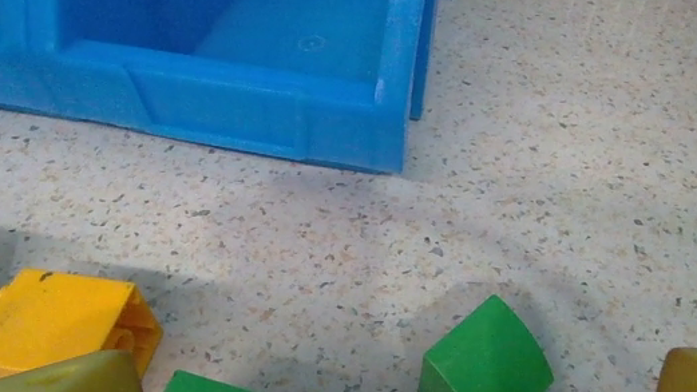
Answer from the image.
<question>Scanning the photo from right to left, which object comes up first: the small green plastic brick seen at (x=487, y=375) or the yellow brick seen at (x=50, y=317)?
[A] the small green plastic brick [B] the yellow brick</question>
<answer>[A] the small green plastic brick</answer>
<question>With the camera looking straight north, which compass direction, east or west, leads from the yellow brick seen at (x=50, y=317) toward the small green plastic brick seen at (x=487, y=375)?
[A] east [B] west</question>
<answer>[A] east</answer>
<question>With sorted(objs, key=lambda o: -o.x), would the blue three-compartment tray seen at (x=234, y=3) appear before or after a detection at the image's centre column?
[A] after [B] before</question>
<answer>[A] after</answer>
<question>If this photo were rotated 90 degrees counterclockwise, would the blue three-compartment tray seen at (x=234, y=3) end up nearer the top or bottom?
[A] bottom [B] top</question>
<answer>[A] bottom</answer>
